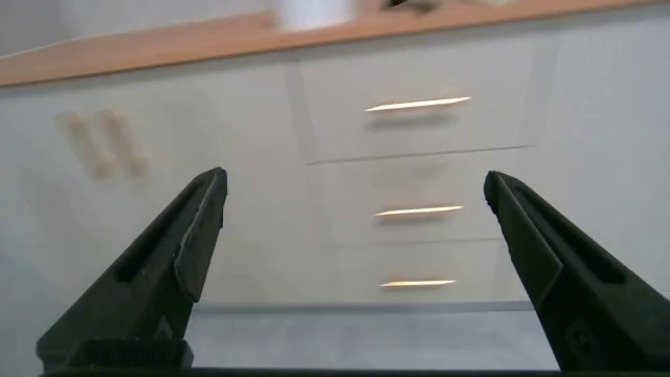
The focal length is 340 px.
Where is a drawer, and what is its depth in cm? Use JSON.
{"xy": [468, 63], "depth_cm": 55.7}
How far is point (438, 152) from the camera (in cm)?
65.7
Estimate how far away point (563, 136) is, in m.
0.623
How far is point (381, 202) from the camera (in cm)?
73.7
